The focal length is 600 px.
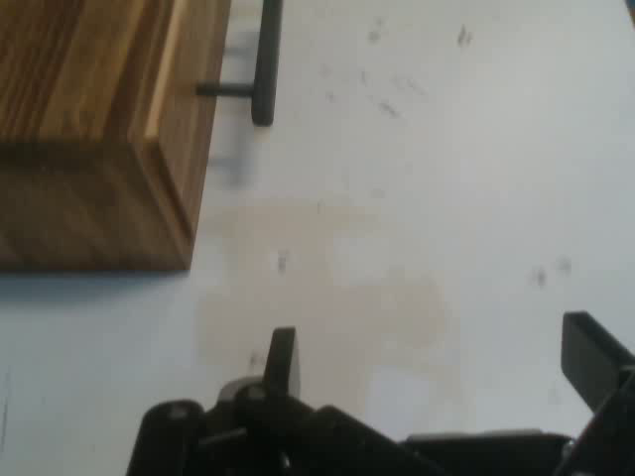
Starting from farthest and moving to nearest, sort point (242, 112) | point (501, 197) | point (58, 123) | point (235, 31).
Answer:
point (235, 31) → point (242, 112) → point (501, 197) → point (58, 123)

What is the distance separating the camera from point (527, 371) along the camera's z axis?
378 mm

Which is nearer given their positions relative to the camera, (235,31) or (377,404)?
(377,404)

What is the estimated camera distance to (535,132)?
0.48 meters

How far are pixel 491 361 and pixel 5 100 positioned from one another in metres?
0.33

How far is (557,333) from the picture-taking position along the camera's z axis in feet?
1.28

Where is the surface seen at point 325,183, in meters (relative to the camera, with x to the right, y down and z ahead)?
(0.006, -0.041, 0.464)

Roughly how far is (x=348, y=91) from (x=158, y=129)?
0.23 m

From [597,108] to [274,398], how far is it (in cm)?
46.1

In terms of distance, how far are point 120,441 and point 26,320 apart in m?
0.11

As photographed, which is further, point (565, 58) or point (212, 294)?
point (565, 58)

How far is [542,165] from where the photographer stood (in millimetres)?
466

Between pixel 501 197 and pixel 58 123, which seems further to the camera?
pixel 501 197

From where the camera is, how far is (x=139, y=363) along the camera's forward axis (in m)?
0.39

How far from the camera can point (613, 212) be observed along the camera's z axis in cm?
44.0

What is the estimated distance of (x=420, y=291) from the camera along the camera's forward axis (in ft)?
1.35

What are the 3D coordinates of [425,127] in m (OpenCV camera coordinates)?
(0.087, -0.090, 0.491)

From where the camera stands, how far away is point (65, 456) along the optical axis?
0.36m

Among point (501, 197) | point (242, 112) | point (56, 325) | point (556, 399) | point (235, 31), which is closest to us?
point (556, 399)

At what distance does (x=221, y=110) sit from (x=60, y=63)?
0.579ft

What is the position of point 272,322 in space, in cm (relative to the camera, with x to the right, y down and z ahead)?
(-3.1, 5.7, 40.1)

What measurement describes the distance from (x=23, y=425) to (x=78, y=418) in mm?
34

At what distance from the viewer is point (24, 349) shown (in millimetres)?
396
